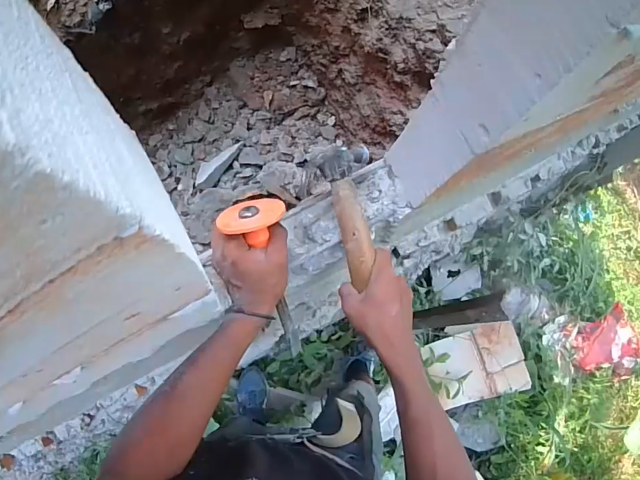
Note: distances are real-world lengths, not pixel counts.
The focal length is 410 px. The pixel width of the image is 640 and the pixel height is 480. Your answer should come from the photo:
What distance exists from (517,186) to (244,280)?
1.688 feet

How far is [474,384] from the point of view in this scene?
129.5 cm

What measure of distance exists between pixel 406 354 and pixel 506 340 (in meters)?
1.082

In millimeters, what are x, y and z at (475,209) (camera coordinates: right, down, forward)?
(258, -58, 655)

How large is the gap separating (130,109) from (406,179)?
637 millimetres

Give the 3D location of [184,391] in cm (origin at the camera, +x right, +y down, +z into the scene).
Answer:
(-13.2, 14.6, 36.9)

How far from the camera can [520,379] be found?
4.128 feet

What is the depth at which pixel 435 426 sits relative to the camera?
1.309ft

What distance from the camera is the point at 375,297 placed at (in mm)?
471

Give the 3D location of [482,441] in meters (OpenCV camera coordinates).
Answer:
(0.598, 0.681, 1.256)

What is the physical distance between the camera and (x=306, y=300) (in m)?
0.602

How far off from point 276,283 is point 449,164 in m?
0.225

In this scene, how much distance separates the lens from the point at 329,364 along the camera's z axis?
137.0cm

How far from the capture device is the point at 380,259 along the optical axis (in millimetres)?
493

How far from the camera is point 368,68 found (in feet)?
2.332

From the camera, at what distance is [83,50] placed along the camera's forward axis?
1.941 ft
